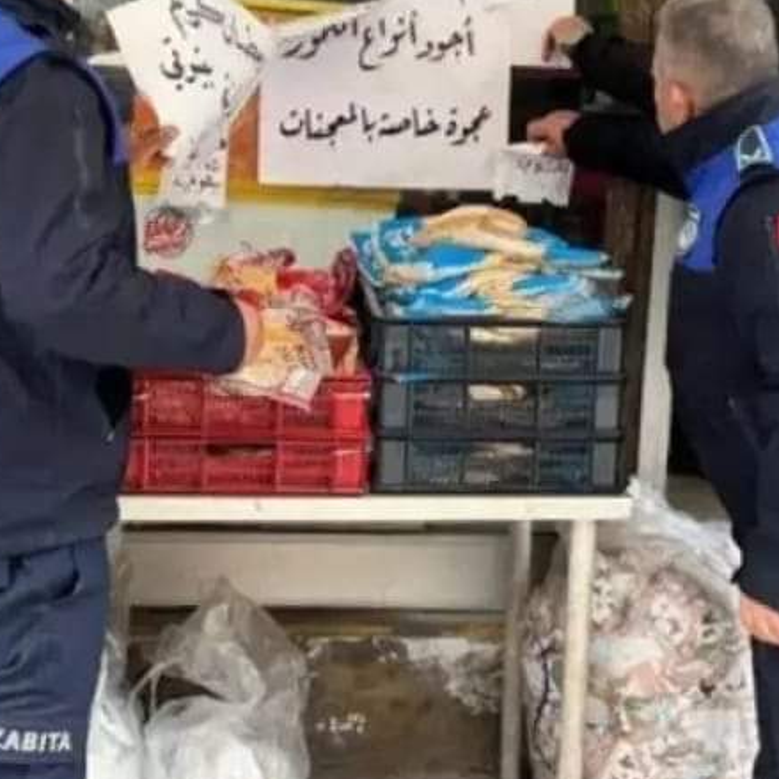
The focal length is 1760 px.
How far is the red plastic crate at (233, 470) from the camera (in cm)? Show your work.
Endpoints: (127, 466), (371, 466)
Actual span ~ 39.3 cm
Apparent span = 371 - 127 = 244 px
Depth = focal length * actual span / apparent span = 1760 * 39.3 / 244 = 283.5 cm
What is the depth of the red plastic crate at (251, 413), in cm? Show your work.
Endpoints: (132, 410), (370, 409)
Actual span ~ 38.1 cm
Apparent span = sqrt((370 - 132)**2 + (410 - 409)**2) = 238 px
Depth = focal length * actual span / apparent span = 1760 * 38.1 / 238 = 281.7 cm
